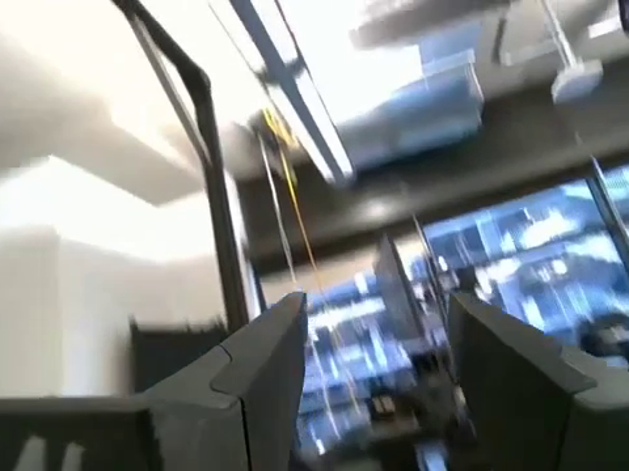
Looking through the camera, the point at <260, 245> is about 386 centimetres away.
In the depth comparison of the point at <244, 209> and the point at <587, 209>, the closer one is the point at <587, 209>.
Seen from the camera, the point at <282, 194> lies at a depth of 389 centimetres.
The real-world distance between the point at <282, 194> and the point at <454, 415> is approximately 341 centimetres.
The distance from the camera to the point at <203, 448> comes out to 5 centimetres.
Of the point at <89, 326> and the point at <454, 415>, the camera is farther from the point at <89, 326>.
